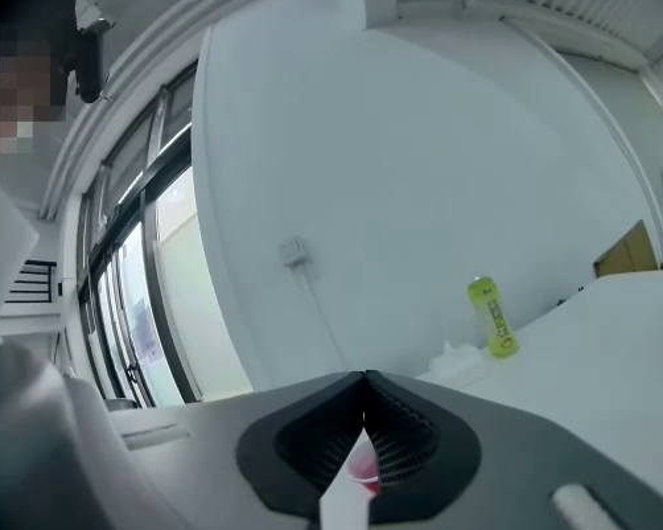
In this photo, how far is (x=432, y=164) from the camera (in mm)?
623

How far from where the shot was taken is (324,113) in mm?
768

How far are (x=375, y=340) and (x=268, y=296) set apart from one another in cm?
42.0

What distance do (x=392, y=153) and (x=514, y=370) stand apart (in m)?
0.755

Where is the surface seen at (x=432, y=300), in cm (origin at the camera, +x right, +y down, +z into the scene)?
(32.3, 11.4, 58.1)

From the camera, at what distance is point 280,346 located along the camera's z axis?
71.3 cm

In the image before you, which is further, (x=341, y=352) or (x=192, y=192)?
(x=192, y=192)

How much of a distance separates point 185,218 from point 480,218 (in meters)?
1.824

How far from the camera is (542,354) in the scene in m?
0.238

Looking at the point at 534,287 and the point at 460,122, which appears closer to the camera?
the point at 534,287

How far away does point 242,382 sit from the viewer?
111.7cm

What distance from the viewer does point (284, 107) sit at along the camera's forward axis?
2.728 feet

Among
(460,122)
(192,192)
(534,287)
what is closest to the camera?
(534,287)

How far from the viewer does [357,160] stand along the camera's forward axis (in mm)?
701

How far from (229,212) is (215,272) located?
26.2 centimetres

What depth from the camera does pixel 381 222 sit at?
0.654m

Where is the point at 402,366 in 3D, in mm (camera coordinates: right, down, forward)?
(227, 340, 585)

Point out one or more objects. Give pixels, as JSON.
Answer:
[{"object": "cup", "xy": [363, 472]}]
